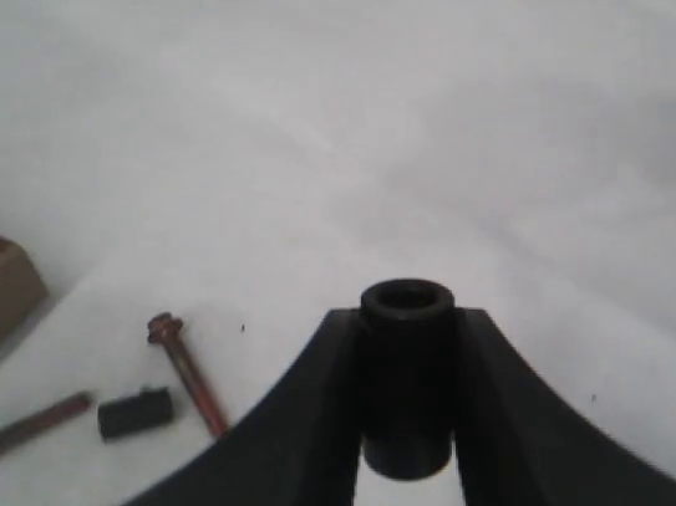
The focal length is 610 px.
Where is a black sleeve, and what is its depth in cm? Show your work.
Position in the image: (406, 399)
Endpoints: (406, 278), (413, 480)
Size in the image = sqrt((413 - 406)^2 + (480 - 278)^2) = 202 px
Physical size: about 3.5 cm
Distance = focal length * physical size / size in the image = 610 * 3.5 / 202 = 10.6 cm
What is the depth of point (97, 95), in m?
0.42
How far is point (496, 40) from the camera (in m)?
0.52
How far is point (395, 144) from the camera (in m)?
0.44
